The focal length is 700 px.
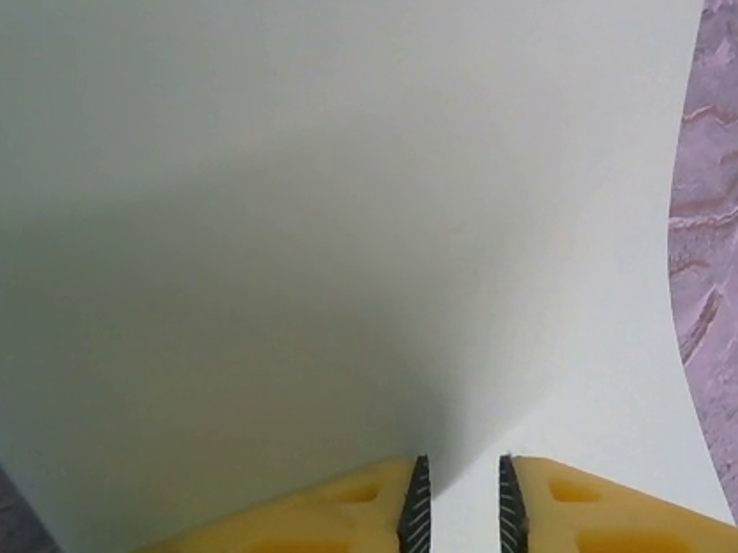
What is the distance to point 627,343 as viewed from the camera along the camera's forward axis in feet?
0.397

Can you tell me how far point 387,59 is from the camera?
0.082 meters

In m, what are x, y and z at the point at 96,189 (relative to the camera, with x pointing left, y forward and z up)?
(0.025, 0.068, 0.008)

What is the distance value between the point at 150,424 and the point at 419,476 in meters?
0.033

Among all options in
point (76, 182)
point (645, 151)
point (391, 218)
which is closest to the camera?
point (76, 182)

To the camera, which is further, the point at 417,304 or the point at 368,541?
the point at 417,304

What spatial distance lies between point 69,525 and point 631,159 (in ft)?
0.307

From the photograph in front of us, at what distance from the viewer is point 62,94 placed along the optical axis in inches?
2.50

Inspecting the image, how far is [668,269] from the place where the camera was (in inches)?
4.90

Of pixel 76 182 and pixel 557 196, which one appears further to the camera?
pixel 557 196

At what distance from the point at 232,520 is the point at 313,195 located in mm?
36

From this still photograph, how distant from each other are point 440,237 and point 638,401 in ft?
0.200

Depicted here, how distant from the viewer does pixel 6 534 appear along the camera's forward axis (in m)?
0.069

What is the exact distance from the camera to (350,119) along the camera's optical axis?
8.1cm

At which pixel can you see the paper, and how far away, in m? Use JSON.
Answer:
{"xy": [322, 128], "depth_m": 0.079}

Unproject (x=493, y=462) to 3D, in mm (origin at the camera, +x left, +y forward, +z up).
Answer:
(-19, 108, -29)

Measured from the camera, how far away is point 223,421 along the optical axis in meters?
0.080

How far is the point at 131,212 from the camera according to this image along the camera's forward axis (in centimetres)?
7.0
